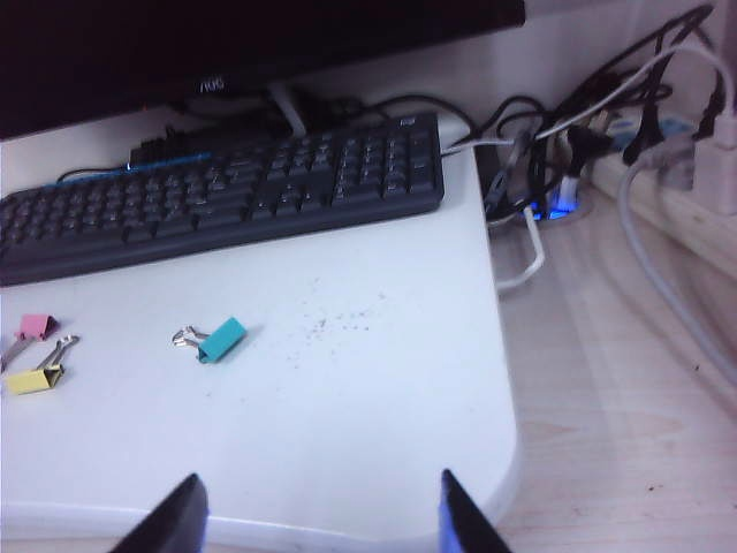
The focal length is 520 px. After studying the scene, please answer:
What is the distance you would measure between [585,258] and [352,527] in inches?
10.87

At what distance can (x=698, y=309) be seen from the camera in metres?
0.321

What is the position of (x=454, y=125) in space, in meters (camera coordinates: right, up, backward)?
(0.078, 0.148, -0.520)

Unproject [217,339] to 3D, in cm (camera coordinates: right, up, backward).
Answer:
(-8.6, -3.5, -28.5)

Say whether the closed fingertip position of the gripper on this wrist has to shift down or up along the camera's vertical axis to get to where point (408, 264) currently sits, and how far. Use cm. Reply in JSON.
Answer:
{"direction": "up", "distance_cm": 4.4}

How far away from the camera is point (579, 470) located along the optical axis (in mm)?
252

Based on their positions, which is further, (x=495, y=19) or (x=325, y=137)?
(x=325, y=137)

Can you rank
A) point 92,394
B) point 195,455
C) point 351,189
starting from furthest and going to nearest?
point 351,189, point 92,394, point 195,455

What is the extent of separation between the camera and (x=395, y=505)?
0.195 m

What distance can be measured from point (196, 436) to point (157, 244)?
198mm

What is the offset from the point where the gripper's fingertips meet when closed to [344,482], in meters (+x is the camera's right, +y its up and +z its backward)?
(-0.003, -0.045, -0.112)

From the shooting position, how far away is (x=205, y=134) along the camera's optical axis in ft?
1.819

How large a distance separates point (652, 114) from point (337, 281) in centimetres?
27.9

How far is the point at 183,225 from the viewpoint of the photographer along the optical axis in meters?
0.400

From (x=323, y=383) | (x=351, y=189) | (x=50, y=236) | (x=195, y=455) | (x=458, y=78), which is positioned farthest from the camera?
(x=458, y=78)

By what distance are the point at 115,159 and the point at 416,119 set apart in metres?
0.387

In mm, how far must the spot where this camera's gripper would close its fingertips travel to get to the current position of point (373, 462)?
123

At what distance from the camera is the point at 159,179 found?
1.557 feet

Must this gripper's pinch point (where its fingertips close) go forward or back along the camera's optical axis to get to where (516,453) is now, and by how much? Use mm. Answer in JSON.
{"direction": "forward", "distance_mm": 108}

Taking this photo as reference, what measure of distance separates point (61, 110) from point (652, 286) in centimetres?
53.0

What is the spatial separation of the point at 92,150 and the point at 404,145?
16.43 inches

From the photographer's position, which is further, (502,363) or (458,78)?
(458,78)

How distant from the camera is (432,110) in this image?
55.6 centimetres

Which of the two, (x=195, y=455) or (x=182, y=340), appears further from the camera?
(x=182, y=340)

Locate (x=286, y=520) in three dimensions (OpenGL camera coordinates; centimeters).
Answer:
(-3.4, -9.3, -19.9)

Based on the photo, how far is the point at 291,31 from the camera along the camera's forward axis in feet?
1.425

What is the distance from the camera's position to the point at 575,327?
1.091 ft
